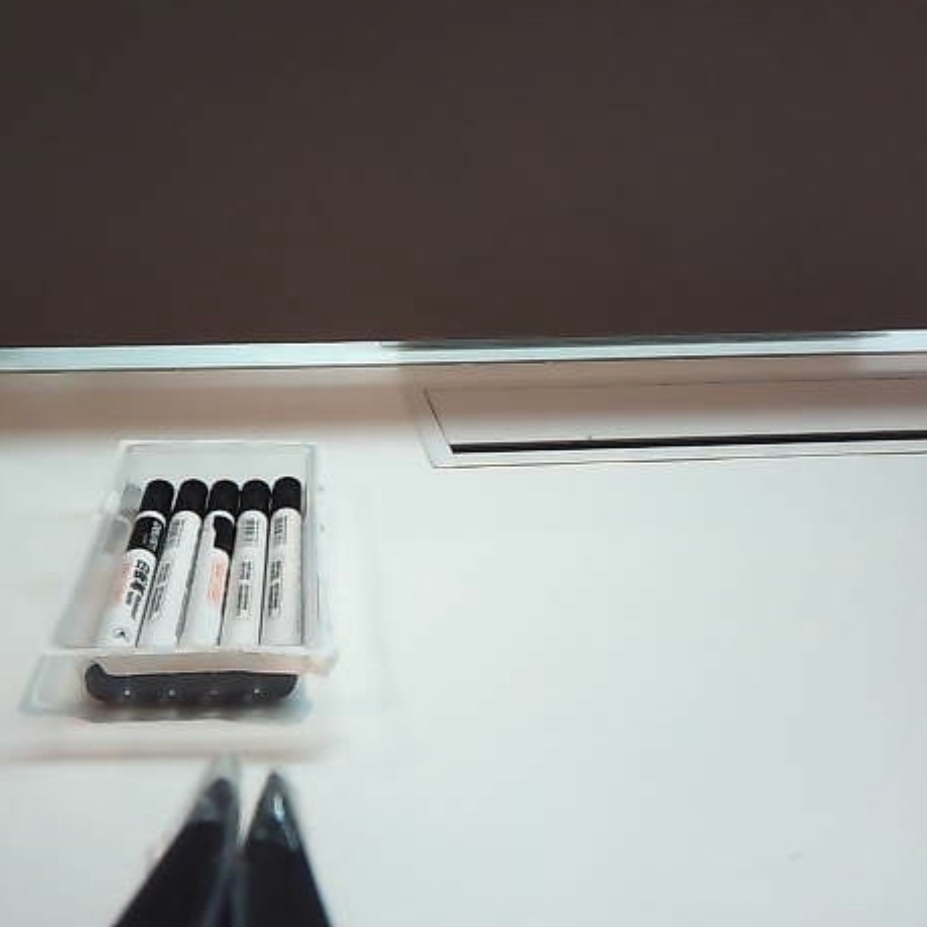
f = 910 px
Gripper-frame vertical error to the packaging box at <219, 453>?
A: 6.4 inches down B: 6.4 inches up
A
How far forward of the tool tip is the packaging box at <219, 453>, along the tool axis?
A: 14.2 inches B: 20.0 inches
A
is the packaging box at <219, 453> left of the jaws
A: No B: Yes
B
